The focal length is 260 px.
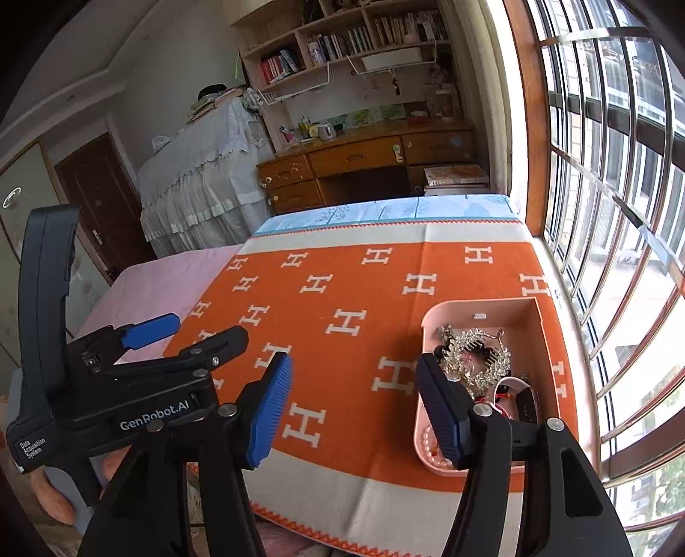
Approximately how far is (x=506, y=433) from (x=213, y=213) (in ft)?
6.13

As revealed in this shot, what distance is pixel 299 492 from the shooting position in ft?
0.68

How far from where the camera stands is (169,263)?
3.795ft

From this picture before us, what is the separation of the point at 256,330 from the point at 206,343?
282 millimetres

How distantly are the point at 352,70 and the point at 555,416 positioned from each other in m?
1.91

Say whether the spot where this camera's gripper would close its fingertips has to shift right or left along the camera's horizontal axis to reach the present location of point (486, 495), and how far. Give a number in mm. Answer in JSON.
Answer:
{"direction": "right", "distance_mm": 30}

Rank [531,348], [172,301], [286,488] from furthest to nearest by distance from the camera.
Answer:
[172,301] → [531,348] → [286,488]

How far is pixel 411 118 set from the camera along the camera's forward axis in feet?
3.96

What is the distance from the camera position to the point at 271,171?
1.36 m

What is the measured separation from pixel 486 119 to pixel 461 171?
1.031ft

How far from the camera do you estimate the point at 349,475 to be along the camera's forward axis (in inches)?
8.40

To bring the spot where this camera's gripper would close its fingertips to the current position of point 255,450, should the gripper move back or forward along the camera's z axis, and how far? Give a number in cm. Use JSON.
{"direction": "back", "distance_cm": 6.6}

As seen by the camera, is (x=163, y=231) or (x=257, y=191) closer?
(x=257, y=191)

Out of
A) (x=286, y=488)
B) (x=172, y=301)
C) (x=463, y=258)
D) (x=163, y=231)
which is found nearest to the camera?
(x=286, y=488)

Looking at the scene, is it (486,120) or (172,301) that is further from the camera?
(172,301)

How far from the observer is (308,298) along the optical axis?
425 millimetres

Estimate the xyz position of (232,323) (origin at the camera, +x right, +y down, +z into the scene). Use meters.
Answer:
(-0.218, 0.051, 0.434)

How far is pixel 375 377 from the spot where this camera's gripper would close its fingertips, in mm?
173

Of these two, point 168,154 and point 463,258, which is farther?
point 168,154

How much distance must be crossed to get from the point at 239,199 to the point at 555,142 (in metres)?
1.64

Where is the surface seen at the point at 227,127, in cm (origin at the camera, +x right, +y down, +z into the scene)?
(-80.3, -105.6, 127.2)

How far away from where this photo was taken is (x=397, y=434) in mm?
234

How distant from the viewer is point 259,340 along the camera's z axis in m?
0.38

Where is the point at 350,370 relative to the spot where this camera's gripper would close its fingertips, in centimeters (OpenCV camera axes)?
(-0.5, 5.5, 17.7)

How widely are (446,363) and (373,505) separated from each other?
164mm

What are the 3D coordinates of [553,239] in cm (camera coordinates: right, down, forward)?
(77.6, -21.4, 78.8)

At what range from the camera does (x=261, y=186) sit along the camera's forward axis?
1.51m
